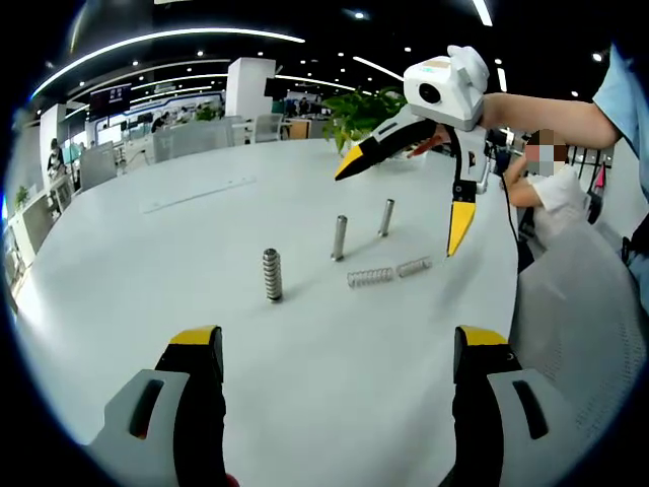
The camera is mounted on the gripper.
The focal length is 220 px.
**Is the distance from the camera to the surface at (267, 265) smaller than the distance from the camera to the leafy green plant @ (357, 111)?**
yes

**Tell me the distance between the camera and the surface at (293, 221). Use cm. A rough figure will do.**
34

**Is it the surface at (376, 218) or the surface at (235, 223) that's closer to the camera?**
surface at (235, 223)

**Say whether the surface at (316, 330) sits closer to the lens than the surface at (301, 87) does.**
yes

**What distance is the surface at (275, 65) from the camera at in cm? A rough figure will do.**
388

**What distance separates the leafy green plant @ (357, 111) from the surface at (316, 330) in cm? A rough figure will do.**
65

